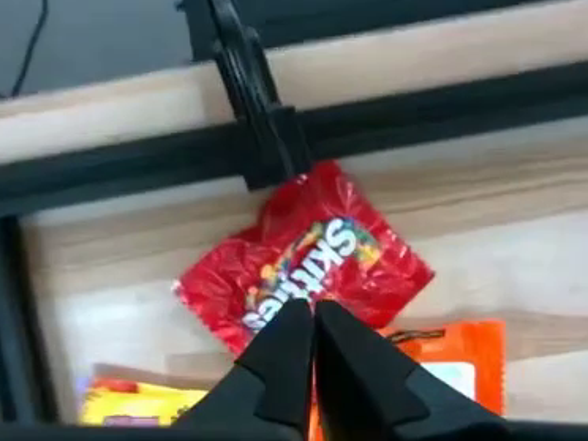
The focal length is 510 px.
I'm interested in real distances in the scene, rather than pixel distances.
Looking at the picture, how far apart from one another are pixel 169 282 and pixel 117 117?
6.9 centimetres

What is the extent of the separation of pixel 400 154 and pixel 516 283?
0.233 ft

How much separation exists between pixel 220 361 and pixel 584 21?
0.19 metres

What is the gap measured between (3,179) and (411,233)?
160 millimetres

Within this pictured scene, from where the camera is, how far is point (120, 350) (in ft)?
0.69

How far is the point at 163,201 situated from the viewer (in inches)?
8.15

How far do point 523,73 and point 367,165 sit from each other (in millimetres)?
65

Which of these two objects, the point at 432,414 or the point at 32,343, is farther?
the point at 32,343

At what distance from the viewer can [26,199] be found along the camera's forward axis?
0.19m

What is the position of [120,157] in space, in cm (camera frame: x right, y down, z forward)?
(-6.5, -2.4, 18.9)

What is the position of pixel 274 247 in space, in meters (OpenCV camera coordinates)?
(-0.008, 0.011, 0.202)

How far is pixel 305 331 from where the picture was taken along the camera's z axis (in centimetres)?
8.7

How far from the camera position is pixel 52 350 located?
210 millimetres

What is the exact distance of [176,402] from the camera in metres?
0.20

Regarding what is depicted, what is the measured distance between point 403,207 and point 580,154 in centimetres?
7.3

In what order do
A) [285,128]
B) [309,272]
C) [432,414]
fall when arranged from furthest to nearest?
[309,272], [285,128], [432,414]

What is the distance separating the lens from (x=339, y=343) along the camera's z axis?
0.08 m

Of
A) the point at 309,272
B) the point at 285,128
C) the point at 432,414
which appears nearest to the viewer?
the point at 432,414

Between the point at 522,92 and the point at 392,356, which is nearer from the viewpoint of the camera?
the point at 392,356

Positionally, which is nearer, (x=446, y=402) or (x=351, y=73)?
(x=446, y=402)

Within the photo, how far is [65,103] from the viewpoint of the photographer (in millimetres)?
194

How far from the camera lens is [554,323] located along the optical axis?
213mm

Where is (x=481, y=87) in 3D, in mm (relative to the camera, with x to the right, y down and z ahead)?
(68, -48, 191)
